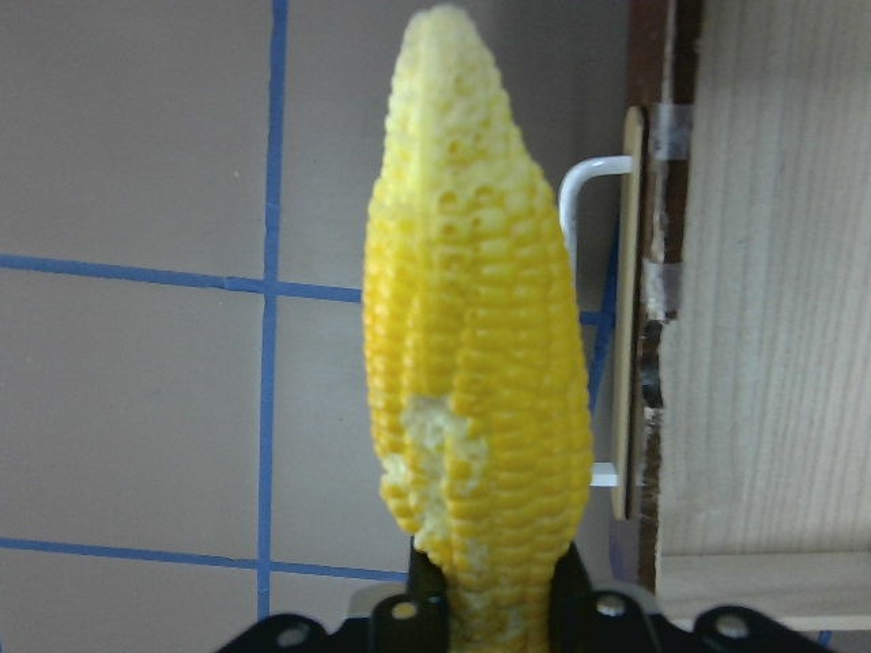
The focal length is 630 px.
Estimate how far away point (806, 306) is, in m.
0.345
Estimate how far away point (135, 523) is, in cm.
51.4
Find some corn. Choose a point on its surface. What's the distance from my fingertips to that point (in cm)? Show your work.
Where the fingertips would meet: pixel (488, 555), depth ≈ 16.0 cm
Corn: pixel (477, 367), depth ≈ 11.3 cm
Forward = object depth − fingertip depth = 11.3 − 16.0 = -4.7 cm
Right of the fingertips ≈ -0.6 cm
Down from the fingertips ≈ -5.0 cm
Straight-line distance = √(forward² + right² + down²) = √((-4.7)² + (-0.6)² + (-5.0)²) = 6.9 cm
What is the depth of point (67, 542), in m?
0.521
